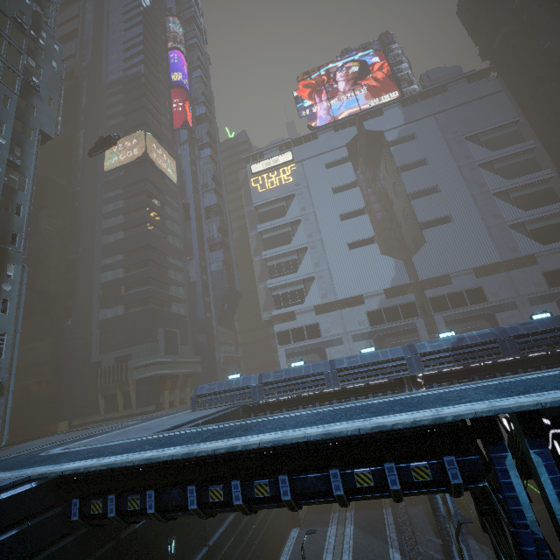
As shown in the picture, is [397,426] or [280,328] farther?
[280,328]

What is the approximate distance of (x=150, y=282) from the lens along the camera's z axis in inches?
1577

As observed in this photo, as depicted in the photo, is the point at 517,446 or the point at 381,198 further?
the point at 381,198

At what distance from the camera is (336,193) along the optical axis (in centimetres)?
5391

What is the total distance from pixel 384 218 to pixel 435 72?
109 ft

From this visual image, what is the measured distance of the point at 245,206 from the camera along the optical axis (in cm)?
6244

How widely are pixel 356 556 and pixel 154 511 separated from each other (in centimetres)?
2145

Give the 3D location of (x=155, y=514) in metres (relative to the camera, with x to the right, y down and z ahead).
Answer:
(-3.52, 6.60, 7.89)

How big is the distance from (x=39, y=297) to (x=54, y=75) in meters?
26.9

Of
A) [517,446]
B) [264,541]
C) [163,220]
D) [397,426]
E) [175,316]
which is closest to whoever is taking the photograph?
[397,426]

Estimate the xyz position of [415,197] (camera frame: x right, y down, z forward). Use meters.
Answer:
(24.04, -14.70, 49.78)

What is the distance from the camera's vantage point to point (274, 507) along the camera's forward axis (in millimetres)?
7469

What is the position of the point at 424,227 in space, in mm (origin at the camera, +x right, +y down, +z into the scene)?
(24760, -8902, 47875)

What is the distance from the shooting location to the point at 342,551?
2189 centimetres

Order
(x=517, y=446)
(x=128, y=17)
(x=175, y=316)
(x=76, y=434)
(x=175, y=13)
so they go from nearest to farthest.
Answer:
1. (x=517, y=446)
2. (x=76, y=434)
3. (x=175, y=316)
4. (x=128, y=17)
5. (x=175, y=13)

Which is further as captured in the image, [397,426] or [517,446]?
[517,446]

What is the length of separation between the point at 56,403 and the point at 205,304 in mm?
22326

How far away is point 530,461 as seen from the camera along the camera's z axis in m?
6.18

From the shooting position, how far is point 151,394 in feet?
113

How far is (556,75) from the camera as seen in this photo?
4812 cm

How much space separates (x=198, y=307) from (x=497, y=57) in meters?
76.1

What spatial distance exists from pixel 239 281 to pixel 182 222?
15.2 metres

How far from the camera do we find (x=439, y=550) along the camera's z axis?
786 inches
